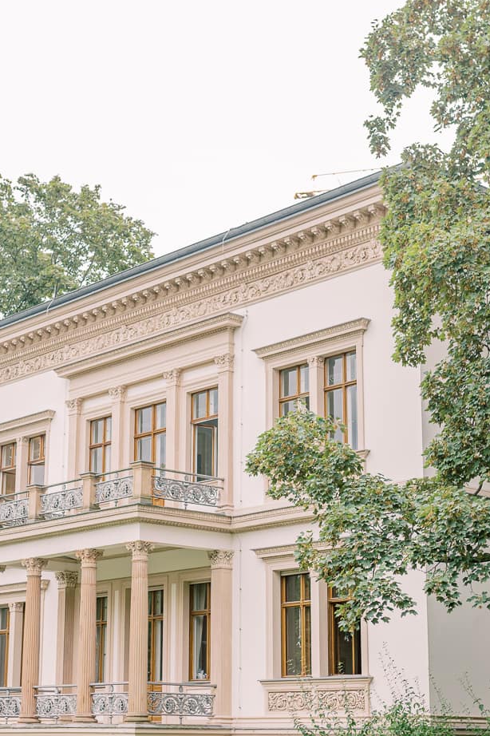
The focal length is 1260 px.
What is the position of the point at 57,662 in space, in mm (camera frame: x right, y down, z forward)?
(-4094, 6452, 27390)

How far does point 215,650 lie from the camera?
78.3 ft

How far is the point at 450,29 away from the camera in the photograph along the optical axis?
19571 millimetres

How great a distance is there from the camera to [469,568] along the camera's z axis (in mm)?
18383

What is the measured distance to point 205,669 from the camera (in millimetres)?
25014

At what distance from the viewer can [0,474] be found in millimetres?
30895

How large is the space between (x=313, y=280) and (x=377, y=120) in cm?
467

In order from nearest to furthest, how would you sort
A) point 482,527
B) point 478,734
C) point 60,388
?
point 482,527
point 478,734
point 60,388

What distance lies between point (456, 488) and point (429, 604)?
4.00 meters

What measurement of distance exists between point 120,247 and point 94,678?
17.1m

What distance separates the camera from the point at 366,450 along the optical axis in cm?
2217

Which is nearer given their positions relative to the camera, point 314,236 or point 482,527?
point 482,527

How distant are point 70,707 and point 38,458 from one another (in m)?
6.74

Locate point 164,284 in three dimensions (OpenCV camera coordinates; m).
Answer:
(-1.71, -1.77, 26.78)

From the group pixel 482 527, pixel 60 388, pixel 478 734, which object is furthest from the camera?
pixel 60 388

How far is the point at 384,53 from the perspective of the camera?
65.3 feet

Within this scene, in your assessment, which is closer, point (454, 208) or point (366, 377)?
point (454, 208)

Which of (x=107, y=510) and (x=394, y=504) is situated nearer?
(x=394, y=504)

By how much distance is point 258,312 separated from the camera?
25000 mm

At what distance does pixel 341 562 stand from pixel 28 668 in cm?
1037

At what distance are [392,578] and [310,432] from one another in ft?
8.94

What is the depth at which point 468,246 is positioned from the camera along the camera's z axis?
17.4 meters

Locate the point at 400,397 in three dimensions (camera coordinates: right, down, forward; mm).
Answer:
(2703, 524, 21995)
